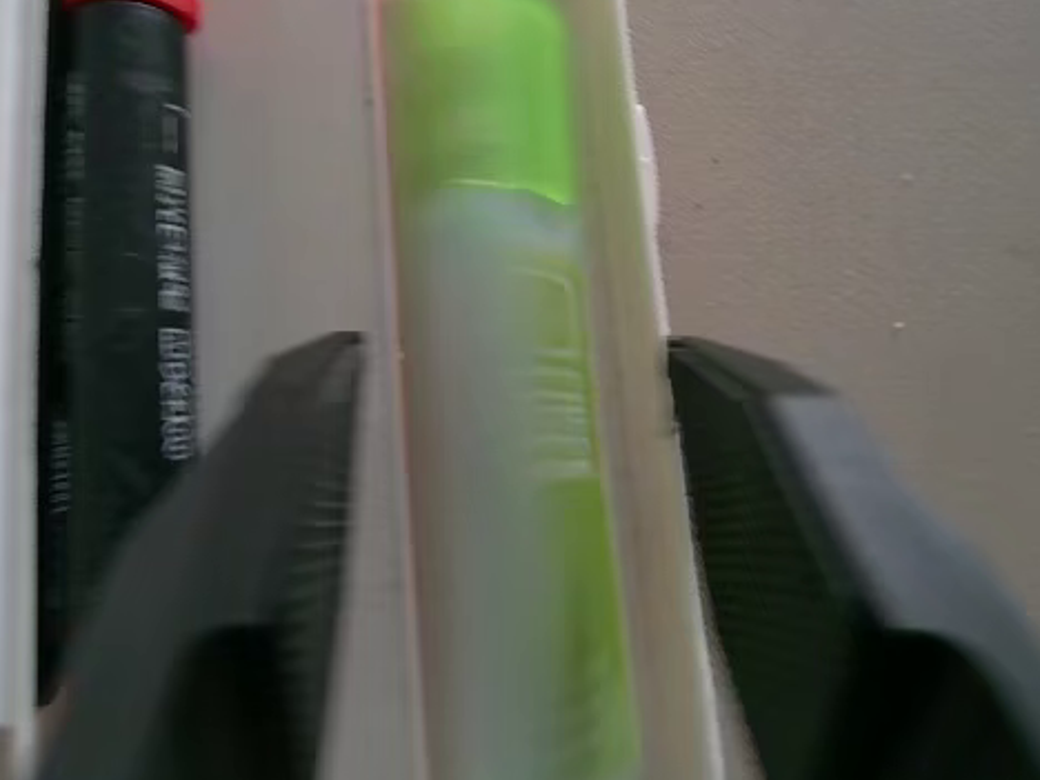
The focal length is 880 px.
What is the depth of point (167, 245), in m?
0.117
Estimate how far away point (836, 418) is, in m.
0.075
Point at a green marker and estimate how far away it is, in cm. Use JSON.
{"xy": [534, 745], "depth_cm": 10.1}
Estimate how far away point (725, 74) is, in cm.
15.3
